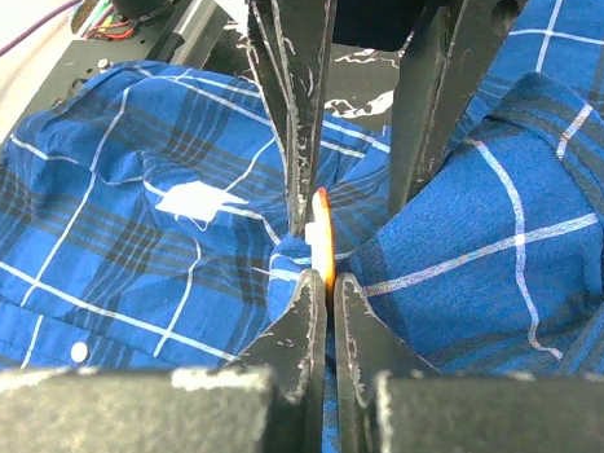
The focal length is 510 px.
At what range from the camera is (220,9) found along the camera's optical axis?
0.49m

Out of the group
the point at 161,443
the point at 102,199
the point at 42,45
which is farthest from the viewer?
the point at 42,45

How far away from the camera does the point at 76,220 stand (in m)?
0.41

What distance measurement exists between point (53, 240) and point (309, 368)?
37.7cm

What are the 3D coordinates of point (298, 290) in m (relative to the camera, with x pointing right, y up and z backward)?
(-0.001, -0.016, -0.129)

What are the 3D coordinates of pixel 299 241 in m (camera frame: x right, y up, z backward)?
(-0.001, -0.005, -0.173)

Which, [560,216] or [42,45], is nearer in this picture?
[560,216]

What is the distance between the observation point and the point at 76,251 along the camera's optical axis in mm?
394

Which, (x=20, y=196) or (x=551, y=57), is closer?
(x=551, y=57)

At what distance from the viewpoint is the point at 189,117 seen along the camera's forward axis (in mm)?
413

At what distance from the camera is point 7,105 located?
1.668 feet

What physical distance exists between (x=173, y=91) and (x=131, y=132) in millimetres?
48

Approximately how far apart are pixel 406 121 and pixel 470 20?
0.04 meters

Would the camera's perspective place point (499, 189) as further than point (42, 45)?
No

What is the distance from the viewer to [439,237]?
0.505 feet

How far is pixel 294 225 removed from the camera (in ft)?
0.57

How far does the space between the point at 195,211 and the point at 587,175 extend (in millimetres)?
232

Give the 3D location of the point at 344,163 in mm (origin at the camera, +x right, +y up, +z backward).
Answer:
(30, 44, -355)

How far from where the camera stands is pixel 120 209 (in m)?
0.40

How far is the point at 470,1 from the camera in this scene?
13.2 cm

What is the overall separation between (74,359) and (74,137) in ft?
0.53

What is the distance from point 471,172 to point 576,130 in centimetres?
3.9

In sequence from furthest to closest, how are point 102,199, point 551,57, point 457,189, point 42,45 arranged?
point 42,45, point 102,199, point 551,57, point 457,189
